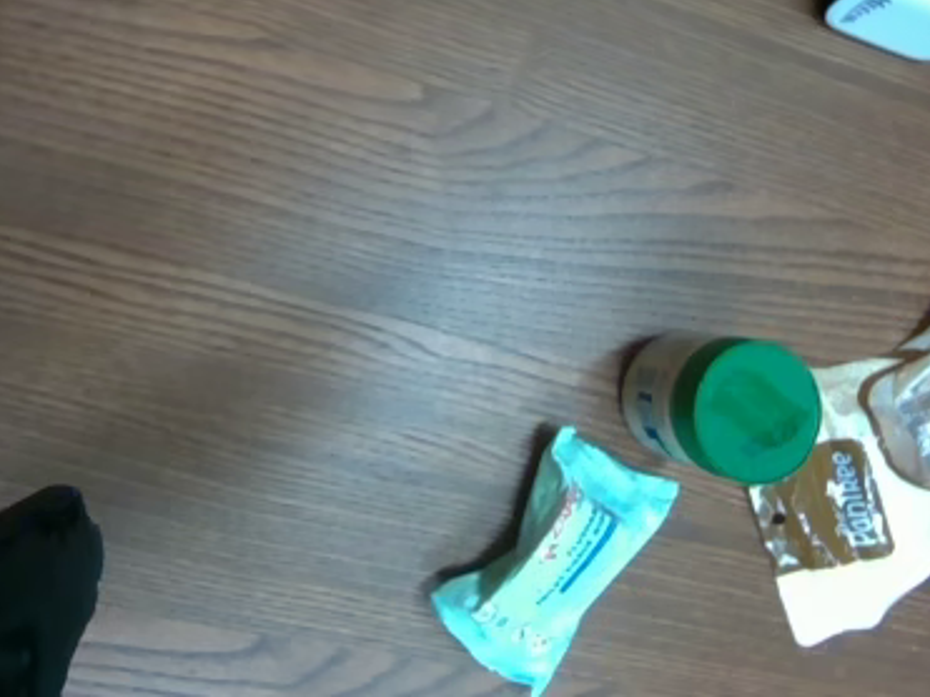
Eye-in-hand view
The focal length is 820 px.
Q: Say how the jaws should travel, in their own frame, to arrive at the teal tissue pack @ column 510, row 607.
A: 0.3in right, 9.9in down, 7.9in forward
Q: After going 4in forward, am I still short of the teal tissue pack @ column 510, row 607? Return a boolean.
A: True
